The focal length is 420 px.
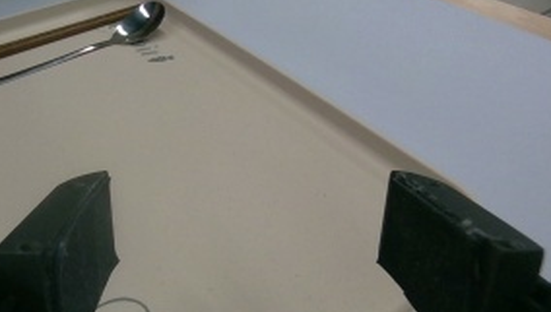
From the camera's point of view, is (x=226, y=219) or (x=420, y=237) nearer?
(x=420, y=237)

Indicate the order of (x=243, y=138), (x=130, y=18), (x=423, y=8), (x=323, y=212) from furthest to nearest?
(x=423, y=8) > (x=130, y=18) > (x=243, y=138) > (x=323, y=212)

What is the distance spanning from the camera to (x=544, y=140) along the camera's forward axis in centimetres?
28.5

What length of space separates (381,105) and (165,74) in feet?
0.51

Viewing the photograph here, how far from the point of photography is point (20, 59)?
31.8cm

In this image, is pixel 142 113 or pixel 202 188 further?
pixel 142 113

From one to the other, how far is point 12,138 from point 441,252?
0.26 metres

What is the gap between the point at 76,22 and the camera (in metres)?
0.37

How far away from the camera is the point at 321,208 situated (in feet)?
0.73

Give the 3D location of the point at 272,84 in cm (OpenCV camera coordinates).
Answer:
(-0.3, -5.0, 30.2)

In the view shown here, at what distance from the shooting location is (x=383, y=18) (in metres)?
0.41

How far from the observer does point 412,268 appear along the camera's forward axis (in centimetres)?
9.4

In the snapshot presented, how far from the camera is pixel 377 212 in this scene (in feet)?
0.73

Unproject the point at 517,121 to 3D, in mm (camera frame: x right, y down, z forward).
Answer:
(157, -22, 300)

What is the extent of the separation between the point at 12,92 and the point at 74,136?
77 millimetres

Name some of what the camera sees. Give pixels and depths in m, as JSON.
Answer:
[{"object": "tray", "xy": [222, 194], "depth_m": 0.225}]

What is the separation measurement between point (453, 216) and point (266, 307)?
115 mm

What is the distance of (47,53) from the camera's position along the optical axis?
1.070ft
